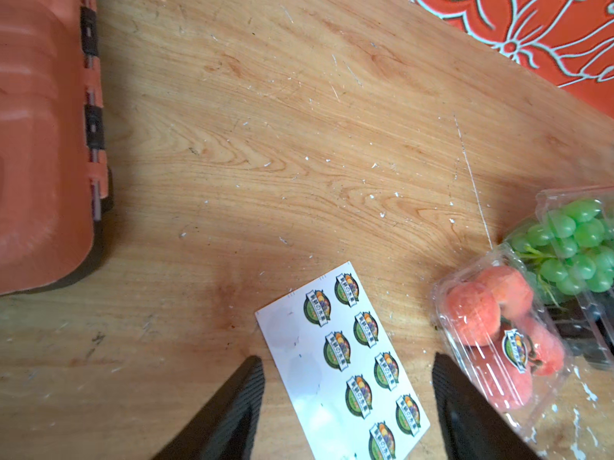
the white sticker sheet located at x=311, y=383 observed depth:
158 millimeters
wrist cam up-down from the gripper axis to the white sticker sheet located at x=311, y=383:
down: 66 millimeters
the white sticker sheet located at x=311, y=383 lateral offset relative to the gripper:
left: 21 millimeters
